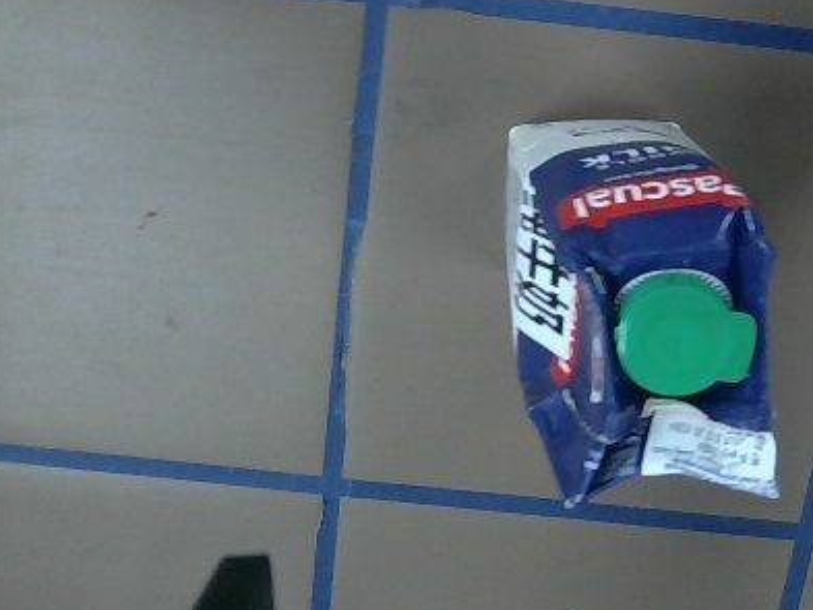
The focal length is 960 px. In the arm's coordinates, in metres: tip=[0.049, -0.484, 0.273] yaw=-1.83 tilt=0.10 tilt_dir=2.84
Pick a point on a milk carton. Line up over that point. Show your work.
Milk carton: pixel (648, 329)
Spot straight below the gripper: (525, 291)
Offset right in the image ≈ 0.029 m
Offset up in the image ≈ 0.011 m (measured parallel to the ground, though from here the point appears below the landing spot)
Image right, in the arm's axes = (cos(yaw), sin(yaw)) = (cos(-1.83), sin(-1.83)) = (-0.256, -0.967)
Image up, in the arm's axes = (-sin(yaw), cos(yaw)) = (0.967, -0.256)
Move = offset right × image right + offset up × image up = 0.029 × (-0.256, -0.967) + 0.011 × (0.967, -0.256) = (0.003, -0.031) m
Goal = tip + move = (0.049, -0.484) + (0.003, -0.031) = (0.052, -0.515) m
Length of the move = √(0.003² + (-0.031)²) = 0.031 m
Already lined up (within 0.02 m)? 0.031 ≥ 0.02, so no
